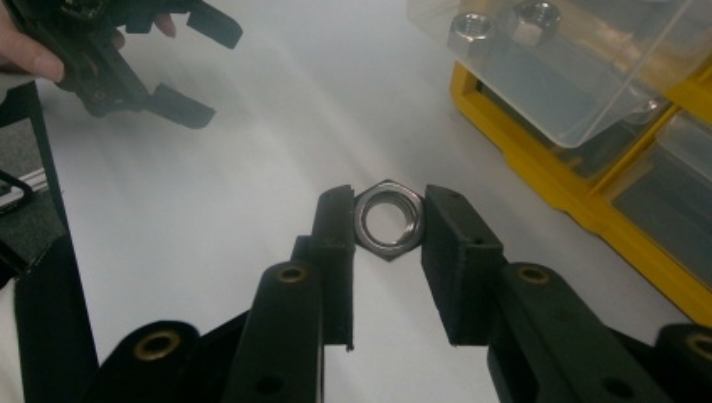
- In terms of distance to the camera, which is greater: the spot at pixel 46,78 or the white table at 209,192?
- Measured from the camera, the farther of the spot at pixel 46,78 and the white table at 209,192 is the white table at 209,192.
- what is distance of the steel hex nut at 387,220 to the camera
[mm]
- Relative to the camera, the steel hex nut at 387,220 sits at a depth of 98 millimeters.
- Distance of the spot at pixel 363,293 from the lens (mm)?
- In this image, the depth of the spot at pixel 363,293 is roughly 243 millimeters.
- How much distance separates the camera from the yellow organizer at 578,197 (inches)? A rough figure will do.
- Measured from the camera, the yellow organizer at 578,197 is 10 inches away.
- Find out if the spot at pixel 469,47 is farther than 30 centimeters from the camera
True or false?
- false
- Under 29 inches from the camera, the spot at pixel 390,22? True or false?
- true
